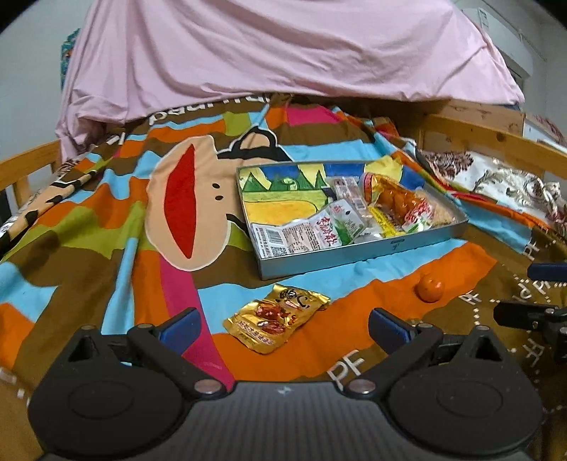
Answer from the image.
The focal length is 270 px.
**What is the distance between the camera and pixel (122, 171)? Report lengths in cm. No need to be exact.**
That's 41 cm.

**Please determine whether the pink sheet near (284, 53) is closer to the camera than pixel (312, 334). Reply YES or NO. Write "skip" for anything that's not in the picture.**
NO.

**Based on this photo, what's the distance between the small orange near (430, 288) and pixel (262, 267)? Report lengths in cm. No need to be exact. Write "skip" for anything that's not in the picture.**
19 cm or so.

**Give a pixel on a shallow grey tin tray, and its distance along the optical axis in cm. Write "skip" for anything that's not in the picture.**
(354, 254), 32 cm

